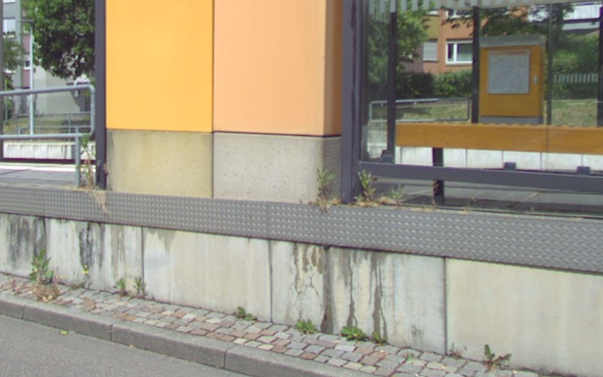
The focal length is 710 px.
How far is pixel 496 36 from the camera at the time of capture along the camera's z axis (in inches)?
168

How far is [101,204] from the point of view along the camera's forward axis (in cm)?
579

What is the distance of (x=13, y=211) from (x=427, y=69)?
404 cm

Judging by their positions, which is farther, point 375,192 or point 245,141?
point 245,141

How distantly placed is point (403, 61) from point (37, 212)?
351 cm

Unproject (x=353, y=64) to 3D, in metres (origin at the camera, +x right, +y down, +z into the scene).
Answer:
(0.34, -0.79, 4.73)

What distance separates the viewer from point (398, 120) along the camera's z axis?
15.2 ft

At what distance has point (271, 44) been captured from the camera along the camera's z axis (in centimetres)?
480

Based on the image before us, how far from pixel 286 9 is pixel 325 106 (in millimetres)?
701

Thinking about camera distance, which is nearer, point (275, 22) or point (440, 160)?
point (440, 160)

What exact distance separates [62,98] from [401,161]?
5035cm

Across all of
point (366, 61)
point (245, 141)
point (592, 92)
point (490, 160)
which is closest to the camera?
point (490, 160)

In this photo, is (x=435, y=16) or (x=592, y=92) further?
(x=592, y=92)

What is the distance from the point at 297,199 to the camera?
480 centimetres

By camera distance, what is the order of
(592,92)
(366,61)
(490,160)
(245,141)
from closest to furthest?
1. (490,160)
2. (366,61)
3. (245,141)
4. (592,92)

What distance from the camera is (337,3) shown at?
4.73m

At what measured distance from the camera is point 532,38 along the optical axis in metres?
14.4

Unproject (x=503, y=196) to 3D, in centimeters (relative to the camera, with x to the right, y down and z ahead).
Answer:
(122, 4, 469)

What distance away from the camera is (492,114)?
433 centimetres

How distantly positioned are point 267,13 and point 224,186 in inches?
48.8

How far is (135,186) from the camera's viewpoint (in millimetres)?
5553

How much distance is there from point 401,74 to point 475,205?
0.87 m

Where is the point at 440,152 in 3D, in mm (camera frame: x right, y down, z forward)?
(860, -231, 4701)
